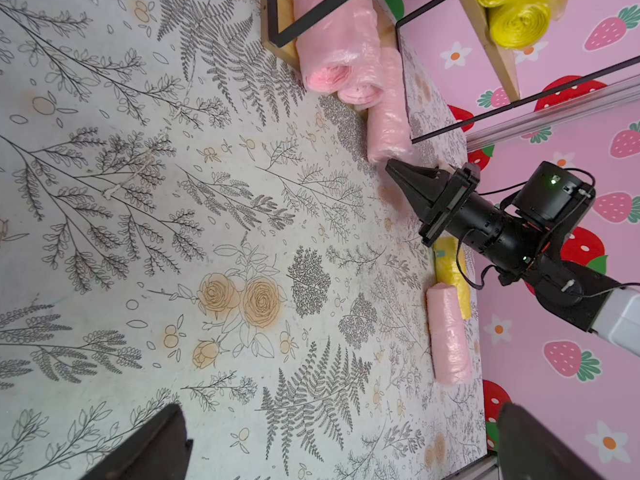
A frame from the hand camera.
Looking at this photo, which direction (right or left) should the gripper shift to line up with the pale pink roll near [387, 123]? right
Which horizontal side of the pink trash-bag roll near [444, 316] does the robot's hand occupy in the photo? left
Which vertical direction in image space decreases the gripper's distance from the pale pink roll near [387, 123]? up
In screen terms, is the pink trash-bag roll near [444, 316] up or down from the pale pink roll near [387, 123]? down
